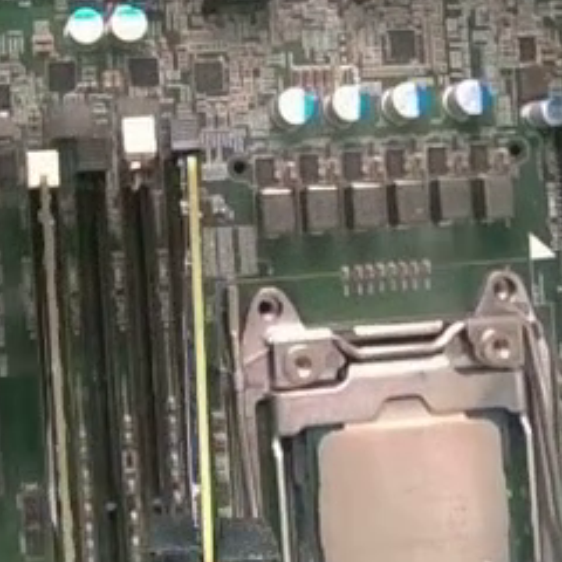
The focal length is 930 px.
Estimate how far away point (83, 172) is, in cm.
19.4
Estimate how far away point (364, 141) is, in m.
0.21
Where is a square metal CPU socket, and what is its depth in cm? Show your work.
Pixel: (413, 495)
Opposite edges: (319, 509), (509, 509)
Size in the image = 509 - 319 = 190 px
Actual size ~ 4.4 cm
Depth = focal length * actual size / size in the image = 930 * 4.4 / 190 = 21.5 cm
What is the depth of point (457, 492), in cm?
20.9
